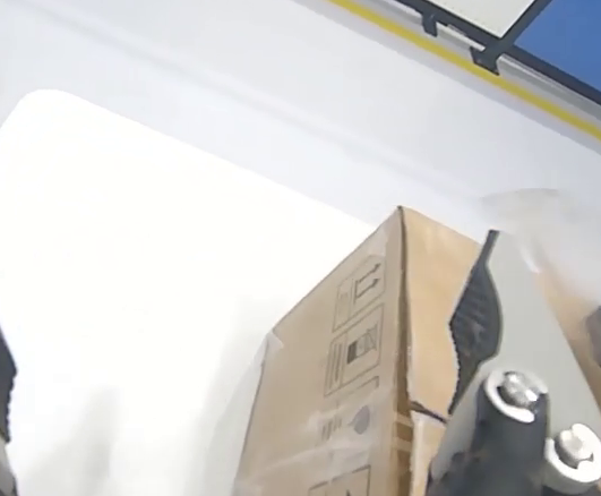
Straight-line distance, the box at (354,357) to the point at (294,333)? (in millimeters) 97 mm.
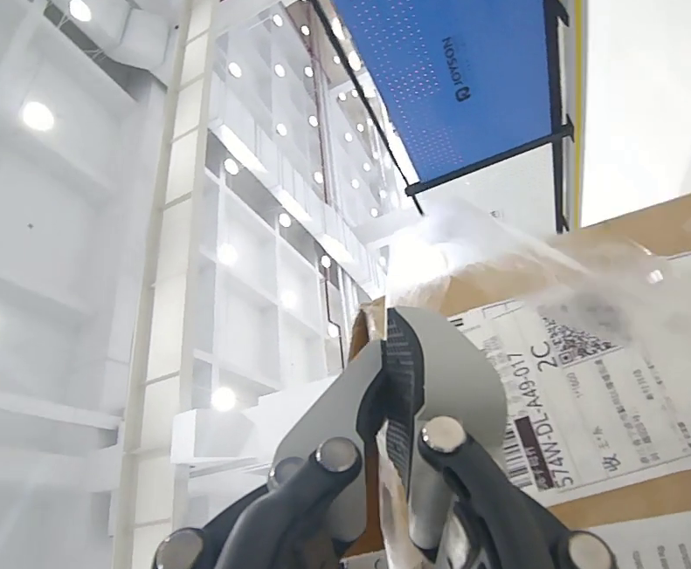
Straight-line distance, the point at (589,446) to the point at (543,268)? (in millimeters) 72 mm.
